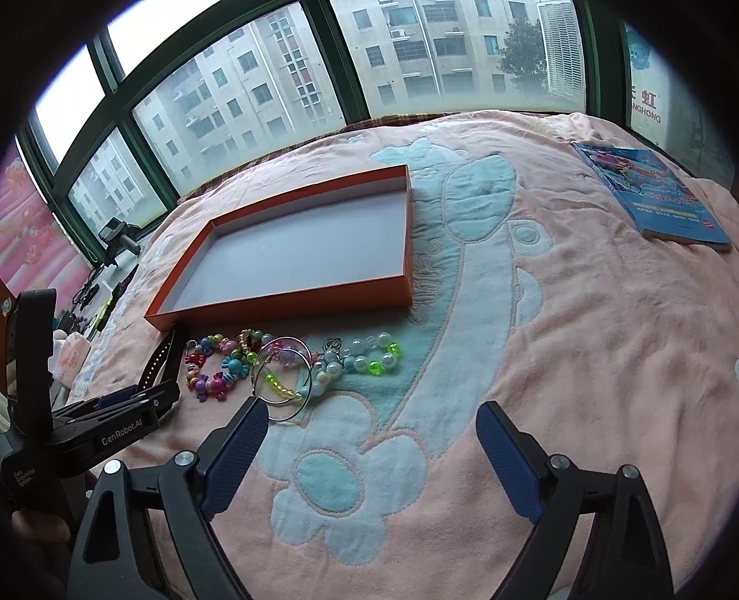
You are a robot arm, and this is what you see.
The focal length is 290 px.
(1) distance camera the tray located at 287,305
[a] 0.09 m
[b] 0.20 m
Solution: b
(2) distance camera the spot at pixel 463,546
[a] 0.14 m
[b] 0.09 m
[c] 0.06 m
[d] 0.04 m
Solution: b
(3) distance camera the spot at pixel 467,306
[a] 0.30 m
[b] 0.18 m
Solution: b
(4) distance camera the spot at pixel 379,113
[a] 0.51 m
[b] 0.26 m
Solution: a
